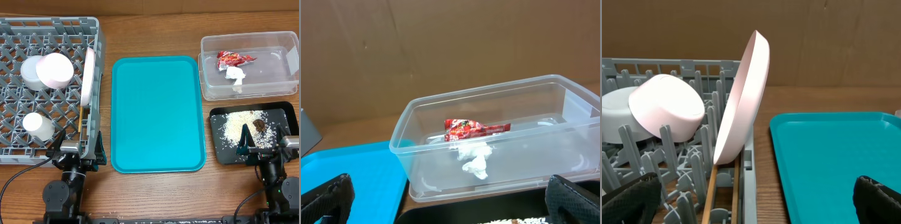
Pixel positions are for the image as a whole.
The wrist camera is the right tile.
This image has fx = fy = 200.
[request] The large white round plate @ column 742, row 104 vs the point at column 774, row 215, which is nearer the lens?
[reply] The nearer to the camera, of the large white round plate @ column 742, row 104 and the point at column 774, row 215, is the large white round plate @ column 742, row 104.
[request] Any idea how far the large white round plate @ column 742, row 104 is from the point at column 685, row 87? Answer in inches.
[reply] The distance of the large white round plate @ column 742, row 104 from the point at column 685, row 87 is about 7.5 inches.
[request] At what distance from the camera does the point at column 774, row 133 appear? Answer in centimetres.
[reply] Looking through the camera, the point at column 774, row 133 is about 39.1 centimetres away.
